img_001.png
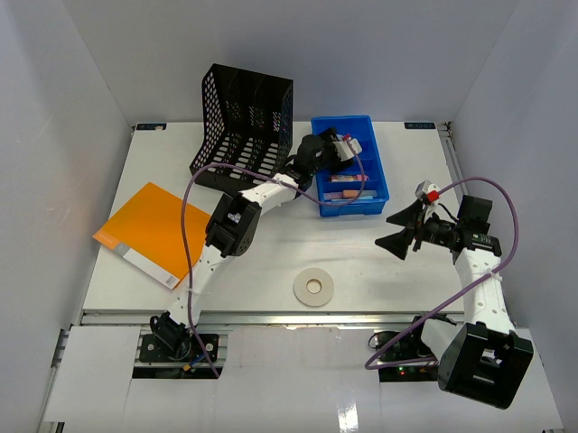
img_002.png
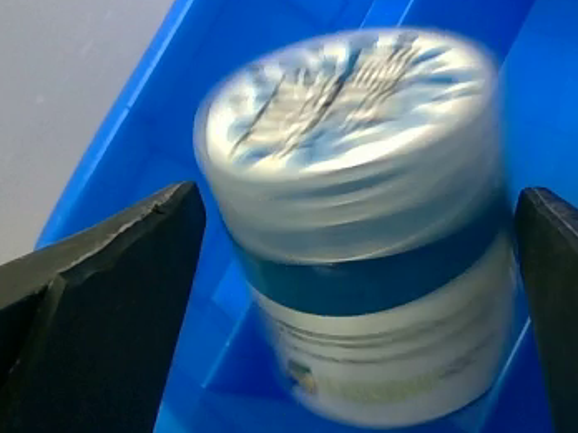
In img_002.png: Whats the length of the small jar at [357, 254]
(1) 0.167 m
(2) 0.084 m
2
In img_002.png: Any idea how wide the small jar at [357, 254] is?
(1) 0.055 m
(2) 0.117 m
1
